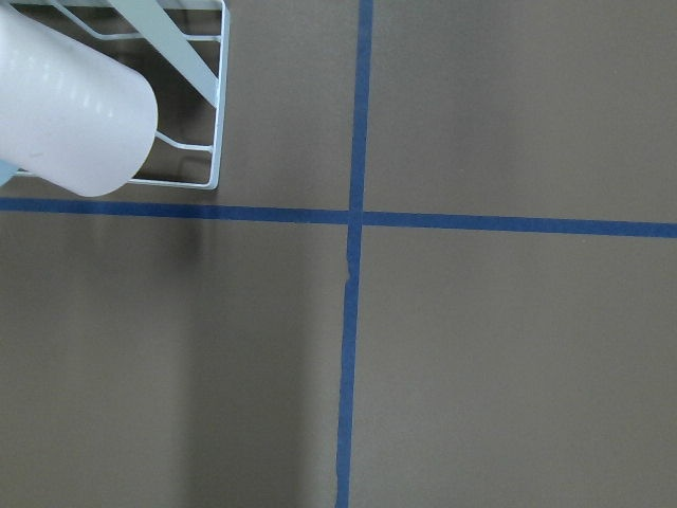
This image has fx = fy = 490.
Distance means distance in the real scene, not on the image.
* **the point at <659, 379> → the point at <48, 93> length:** 396mm
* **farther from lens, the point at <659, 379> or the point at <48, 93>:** the point at <659, 379>
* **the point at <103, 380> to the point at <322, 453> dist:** 166mm
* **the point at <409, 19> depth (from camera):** 344mm
